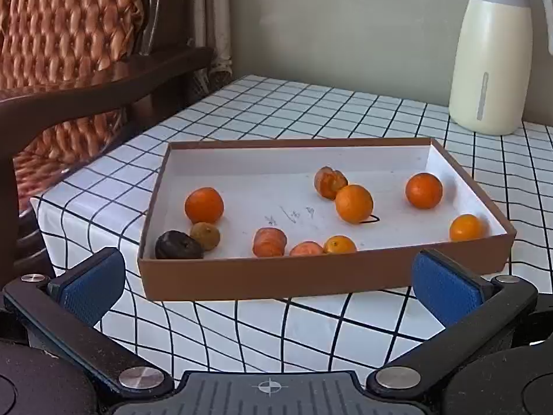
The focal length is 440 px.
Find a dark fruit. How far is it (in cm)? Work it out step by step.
Position in the image: (174, 244)
Edges: (155, 244), (200, 244)
Apparent span = 200 − 155 = 45 px
Physical span ≈ 4.0 cm
Depth = focal length × physical span ÷ apparent span = 440 × 4.0 ÷ 45 = 39.1 cm
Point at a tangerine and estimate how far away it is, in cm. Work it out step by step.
Position in the image: (203, 205)
Edges: (184, 204), (223, 205)
Apparent span = √((223 − 184)² + (205 − 204)²) = 39 px
Physical span ≈ 4.0 cm
Depth = focal length × physical span ÷ apparent span = 440 × 4.0 ÷ 39 = 45.1 cm
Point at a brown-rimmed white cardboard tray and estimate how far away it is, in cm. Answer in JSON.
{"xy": [262, 181], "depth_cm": 52.5}
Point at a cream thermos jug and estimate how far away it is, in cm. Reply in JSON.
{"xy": [493, 54], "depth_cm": 61.8}
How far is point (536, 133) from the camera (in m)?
0.677
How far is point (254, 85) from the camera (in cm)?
88.3
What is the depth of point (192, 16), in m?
0.916
